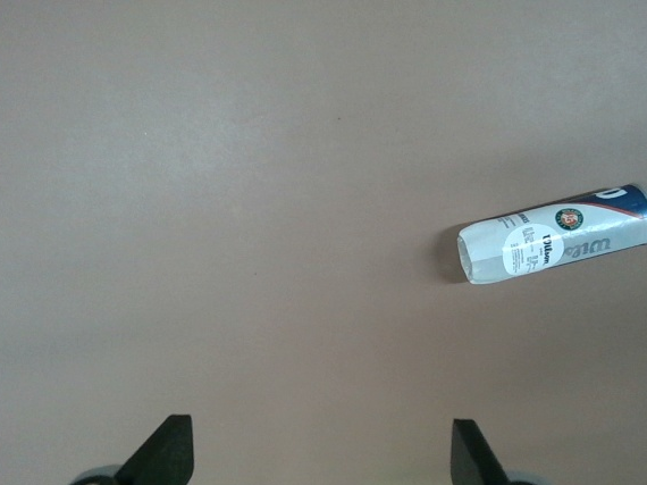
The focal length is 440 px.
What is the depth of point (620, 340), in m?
0.605
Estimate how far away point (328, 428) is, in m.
0.642
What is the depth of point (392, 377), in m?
0.620
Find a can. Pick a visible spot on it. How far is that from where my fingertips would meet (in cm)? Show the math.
Where the fingertips would meet: pixel (323, 443), depth: about 16.4 cm
Can: pixel (601, 222), depth: about 49.0 cm
Ahead = object depth - fingertip depth = 49.0 - 16.4 = 32.6 cm
Right of the fingertips: about 29.1 cm
Down from the fingertips: about -12.4 cm
Distance = sqrt(ahead^2 + right^2 + down^2) = sqrt(32.6^2 + 29.1^2 + (-12.4)^2) = 45.4 cm
